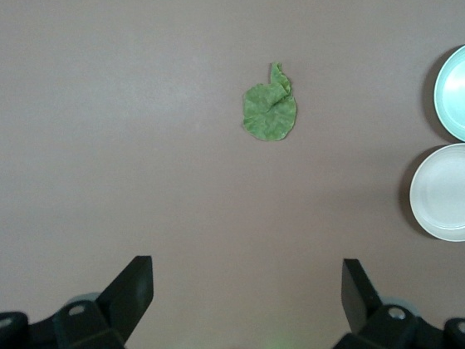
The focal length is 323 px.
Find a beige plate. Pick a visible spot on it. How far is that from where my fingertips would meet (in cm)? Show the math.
Where the fingertips would meet: at (248, 274), depth ≈ 16.4 cm
Beige plate: at (458, 191), depth ≈ 64.2 cm
Forward = object depth − fingertip depth = 64.2 − 16.4 = 47.8 cm
Right of the fingertips ≈ 39.3 cm
Down from the fingertips ≈ 1.5 cm
Total distance = √(forward² + right² + down²) = √(47.8² + 39.3² + 1.5²) = 61.9 cm
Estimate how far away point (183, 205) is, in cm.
66.0
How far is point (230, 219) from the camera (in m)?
0.662
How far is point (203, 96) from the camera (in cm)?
63.3
